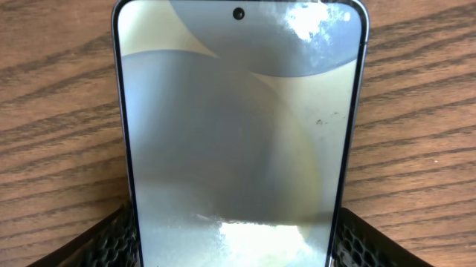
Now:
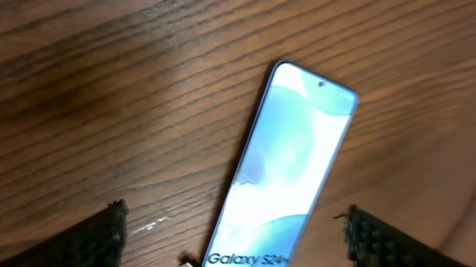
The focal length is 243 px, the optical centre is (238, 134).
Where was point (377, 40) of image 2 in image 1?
out of view
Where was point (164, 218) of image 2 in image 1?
out of view
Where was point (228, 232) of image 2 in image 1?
out of view
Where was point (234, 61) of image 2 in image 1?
[434, 137]
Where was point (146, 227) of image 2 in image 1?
out of view
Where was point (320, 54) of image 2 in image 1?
out of view
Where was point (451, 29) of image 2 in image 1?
out of view
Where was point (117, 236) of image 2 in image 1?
on the gripper
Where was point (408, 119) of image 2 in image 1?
out of view
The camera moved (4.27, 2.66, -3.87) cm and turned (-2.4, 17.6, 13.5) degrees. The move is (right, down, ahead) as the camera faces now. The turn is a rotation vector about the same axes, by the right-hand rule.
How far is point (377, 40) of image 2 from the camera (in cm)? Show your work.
Match in image 1: out of view, so can't triangulate
Estimated depth ≈ 17.7 cm
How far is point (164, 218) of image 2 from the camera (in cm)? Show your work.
Match in image 1: out of view, so can't triangulate
Estimated depth ≈ 15.7 cm
